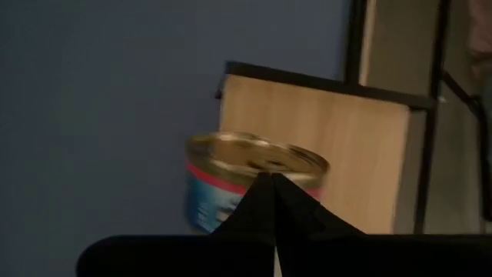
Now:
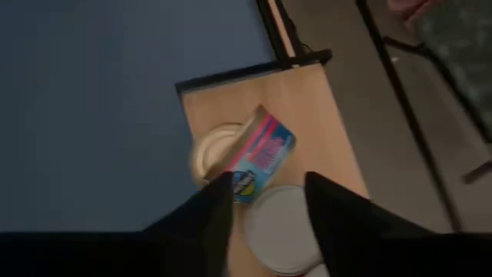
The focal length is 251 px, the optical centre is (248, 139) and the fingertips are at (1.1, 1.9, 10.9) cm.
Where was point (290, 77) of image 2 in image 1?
[366, 106]
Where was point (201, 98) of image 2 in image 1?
[250, 86]
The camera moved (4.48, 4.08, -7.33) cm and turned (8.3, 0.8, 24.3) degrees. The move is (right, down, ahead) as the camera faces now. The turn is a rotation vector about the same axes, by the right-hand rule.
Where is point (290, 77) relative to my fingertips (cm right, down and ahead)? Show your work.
Match in image 1: (366, 106)
Lens distortion: small
Without the rotation = (366, 106) rotated by (-8.3, -0.8, -24.3) degrees = (343, 98)
Shift in x = 343 - 290 = 53 px
Pixels from centre = 343 - 248 = 95 px
Depth = (focal length × move right - pixels from centre × move ahead) / shift = (251 × 4.48 - 95 × (-7.33)) / 53 = (1124.48 - (-696.35)) / 53 = 1820.83 / 53 = 34.4 cm
Right of the camera = (x - centre x) × depth / focal length = (290 - 248) × 34.4 / 251 = 5.8 cm
Down from the camera = (y - centre y) × depth / focal length = (77 - 139) × 34.4 / 251 = -8.5 cm
From the fingertips = (right, down, depth) - fingertips = (5.8, -8.5, 34.4) - (1.1, 1.9, 10.9) = (4.7, -10.4, 23.5) cm
Is that point where the fingertips would close? no
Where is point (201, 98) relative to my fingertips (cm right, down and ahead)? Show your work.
Match in image 1: (250, 86)
Lens distortion: small
Without the rotation = (250, 86) rotated by (-8.3, -0.8, -24.3) degrees = (233, 127)
Shift in x = 233 - 201 = 32 px
Pixels from centre = 233 - 248 = -15 px
Depth = (focal length × move right - pixels from centre × move ahead) / shift = (251 × 4.48 - (-15) × (-7.33)) / 32 = (1124.48 - 109.95) / 32 = 1014.53 / 32 = 31.7 cm
Right of the camera = (x - centre x) × depth / focal length = (201 - 248) × 31.7 / 251 = -5.9 cm
Down from the camera = (y - centre y) × depth / focal length = (98 - 139) × 31.7 / 251 = -5.2 cm
From the fingertips = (right, down, depth) - fingertips = (-5.9, -5.2, 31.7) - (1.1, 1.9, 10.9) = (-7.0, -7.1, 20.8) cm
Is that point where the fingertips would close? no
